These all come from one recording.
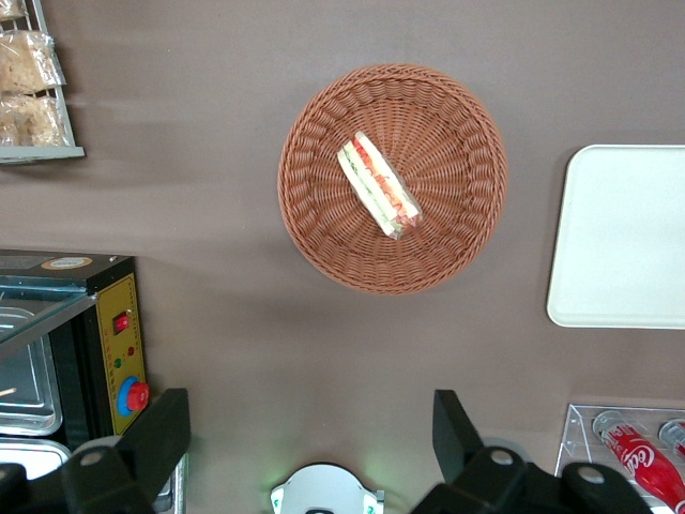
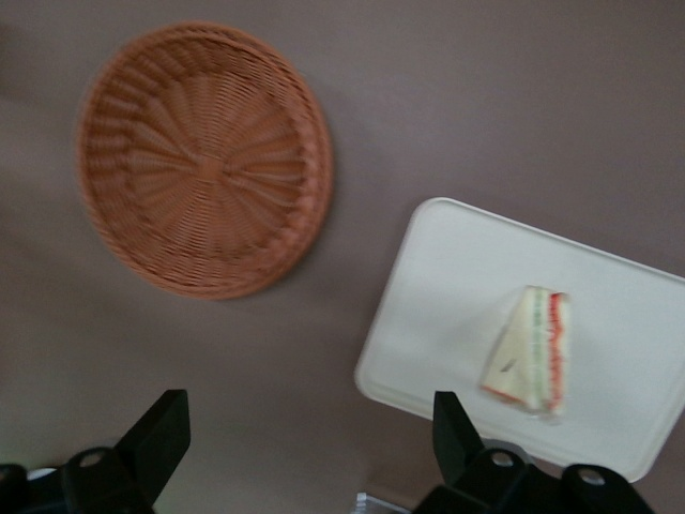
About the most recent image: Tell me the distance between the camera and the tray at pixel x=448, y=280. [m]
0.497 m or so.
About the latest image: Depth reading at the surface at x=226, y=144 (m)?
It's 0.483 m away.
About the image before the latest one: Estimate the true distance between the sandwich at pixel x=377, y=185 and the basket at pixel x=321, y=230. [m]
Estimated: 0.130 m.
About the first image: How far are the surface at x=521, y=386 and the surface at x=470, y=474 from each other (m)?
It's about 0.642 m.
